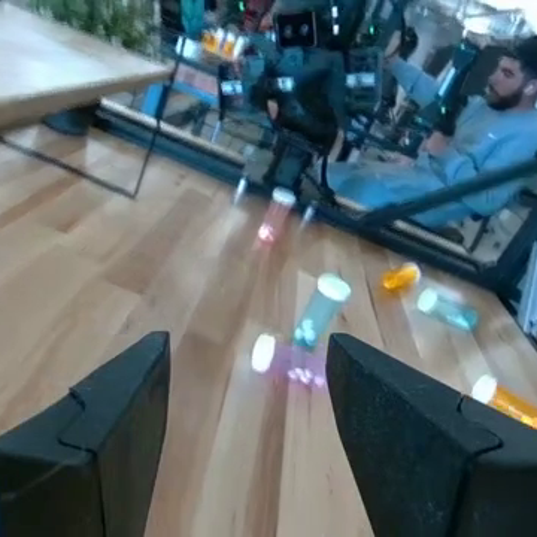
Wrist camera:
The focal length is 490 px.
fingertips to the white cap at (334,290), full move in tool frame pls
Right 3.4 inches, then down 3.6 inches, then forward 10.4 inches
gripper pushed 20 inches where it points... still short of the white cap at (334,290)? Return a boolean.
False
